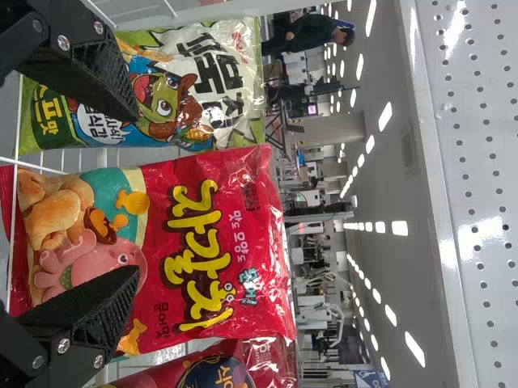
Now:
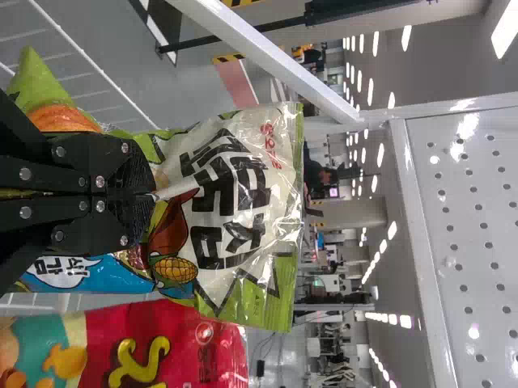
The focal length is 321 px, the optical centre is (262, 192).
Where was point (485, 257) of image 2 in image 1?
[476, 99]
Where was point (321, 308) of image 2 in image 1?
[304, 219]
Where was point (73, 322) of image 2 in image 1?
[131, 172]
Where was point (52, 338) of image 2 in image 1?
[118, 184]
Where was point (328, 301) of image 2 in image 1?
[310, 213]
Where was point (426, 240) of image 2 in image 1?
[427, 90]
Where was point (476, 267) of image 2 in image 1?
[468, 109]
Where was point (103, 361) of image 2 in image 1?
[163, 201]
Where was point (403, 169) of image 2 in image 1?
[408, 29]
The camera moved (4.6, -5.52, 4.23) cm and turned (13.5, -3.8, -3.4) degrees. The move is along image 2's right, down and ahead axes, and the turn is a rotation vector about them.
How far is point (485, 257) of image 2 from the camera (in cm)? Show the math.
In image 1: (476, 99)
Lens distortion: small
Without the rotation = (476, 99) rotated by (-13.5, 3.8, 3.4) degrees = (503, 188)
Disparity in y = 188 − 257 = -69 px
Pixels from centre = 188 − 192 = -4 px
Depth = (focal length × move down − pixels from centre × move ahead) ÷ disparity = (321 × (-5.52) − (-4) × 4.23) ÷ (-69) = (-1771.92 − (-16.92)) ÷ (-69) = -1755 ÷ (-69) = 25.4 cm
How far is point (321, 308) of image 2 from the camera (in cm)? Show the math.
In image 1: (304, 219)
Lens distortion: small
Without the rotation = (304, 219) rotated by (-13.5, 3.8, 3.4) degrees = (325, 302)
Disparity in y = 302 − 308 = -6 px, too small to triangulate
Depth ≈ 406.5 cm
